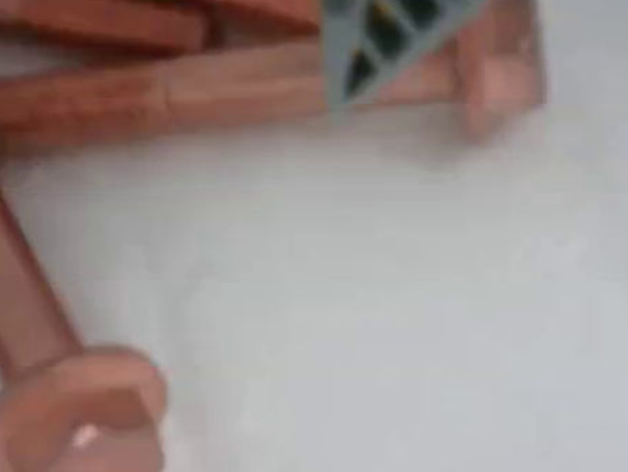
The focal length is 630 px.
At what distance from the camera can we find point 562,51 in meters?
0.161

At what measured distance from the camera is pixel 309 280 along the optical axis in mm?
166

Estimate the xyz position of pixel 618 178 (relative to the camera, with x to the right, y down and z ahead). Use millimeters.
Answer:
(80, -15, 171)

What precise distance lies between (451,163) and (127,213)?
0.264ft

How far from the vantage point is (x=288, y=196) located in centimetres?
15.9

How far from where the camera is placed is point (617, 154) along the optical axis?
170 mm

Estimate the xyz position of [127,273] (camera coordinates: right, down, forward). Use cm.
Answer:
(-4.6, 0.9, 15.7)

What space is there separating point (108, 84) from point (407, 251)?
8.4 cm

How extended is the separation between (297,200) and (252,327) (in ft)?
0.115

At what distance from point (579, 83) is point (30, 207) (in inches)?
5.42

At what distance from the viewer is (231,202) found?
0.156m

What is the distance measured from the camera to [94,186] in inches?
5.77

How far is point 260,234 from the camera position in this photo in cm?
16.1

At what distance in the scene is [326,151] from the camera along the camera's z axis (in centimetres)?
15.6

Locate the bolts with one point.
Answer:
[140, 98]
